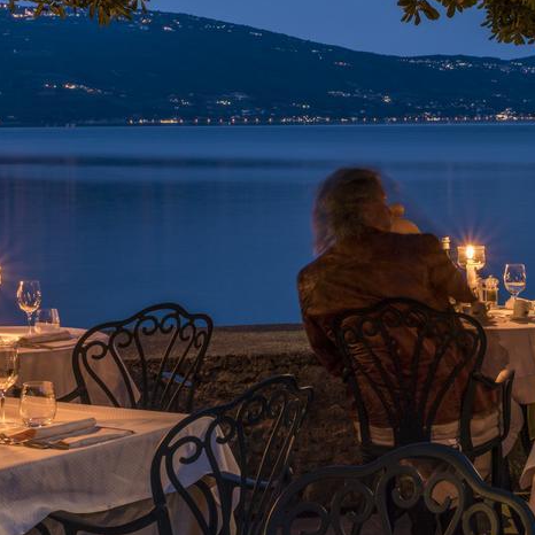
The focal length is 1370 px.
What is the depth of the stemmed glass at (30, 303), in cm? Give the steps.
Edges: (32, 280), (29, 326)
Real span ≈ 22.3 cm
Span in pixels = sqrt((32 - 29)^2 + (326 - 280)^2) = 46 px
Depth = focal length * real span / span in pixels = 1370 * 22.3 / 46 = 664.2 cm
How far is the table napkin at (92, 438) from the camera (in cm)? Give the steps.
Edges: (54, 447), (123, 428)
Real span ≈ 21.1 cm
Span in pixels = sqrt((123 - 54)^2 + (447 - 428)^2) = 72 px
Depth = focal length * real span / span in pixels = 1370 * 21.1 / 72 = 401.5 cm
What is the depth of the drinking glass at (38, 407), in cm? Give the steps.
Edges: (37, 381), (37, 428)
Real span ≈ 14.2 cm
Span in pixels = 428 - 381 = 47 px
Depth = focal length * real span / span in pixels = 1370 * 14.2 / 47 = 413.9 cm
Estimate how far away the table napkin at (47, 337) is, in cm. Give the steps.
Edges: (19, 340), (75, 336)
Real span ≈ 25.6 cm
Span in pixels = sqrt((75 - 19)^2 + (340 - 336)^2) = 56 px
Depth = focal length * real span / span in pixels = 1370 * 25.6 / 56 = 626.3 cm
